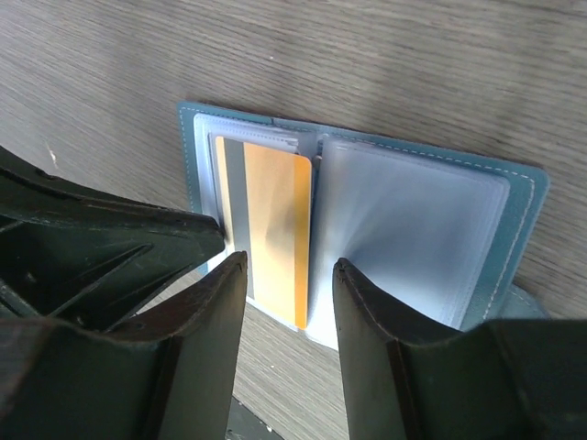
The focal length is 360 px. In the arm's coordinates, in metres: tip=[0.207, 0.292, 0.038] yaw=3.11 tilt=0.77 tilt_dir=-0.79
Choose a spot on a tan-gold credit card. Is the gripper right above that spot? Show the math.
Tan-gold credit card: at (263, 182)
Going straight down, the gripper lands at: (299, 255)
Error right in the image ≈ -0.017 m
Error up in the image ≈ 0.030 m
Image right, in the arm's axes = (cos(yaw), sin(yaw)) = (cos(3.11), sin(3.11)) = (-1.000, 0.032)
Image up, in the arm's axes = (-sin(yaw), cos(yaw)) = (-0.032, -1.000)
Move = error right × image right + error up × image up = -0.017 × (-1.000, 0.032) + 0.030 × (-0.032, -1.000) = (0.016, -0.031) m
New position = tip + move = (0.207, 0.292) + (0.016, -0.031) = (0.223, 0.261) m
Length of the move = √(0.016² + (-0.031)²) = 0.035 m
Lined up (within 0.02 m)? 0.035 ≥ 0.02, so no
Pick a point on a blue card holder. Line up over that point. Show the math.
Blue card holder: at (496, 298)
Going straight down, the gripper lands at: (299, 255)
Error right in the image ≈ 0.075 m
Error up in the image ≈ 0.001 m
Image right, in the arm's axes = (cos(yaw), sin(yaw)) = (cos(3.11), sin(3.11)) = (-1.000, 0.032)
Image up, in the arm's axes = (-sin(yaw), cos(yaw)) = (-0.032, -1.000)
Move = error right × image right + error up × image up = 0.075 × (-1.000, 0.032) + 0.001 × (-0.032, -1.000) = (-0.075, 0.001) m
New position = tip + move = (0.207, 0.292) + (-0.075, 0.001) = (0.132, 0.293) m
Length of the move = √((-0.075)² + 0.001²) = 0.075 m
Lined up already (within 0.02 m)? 0.075 ≥ 0.02, so no
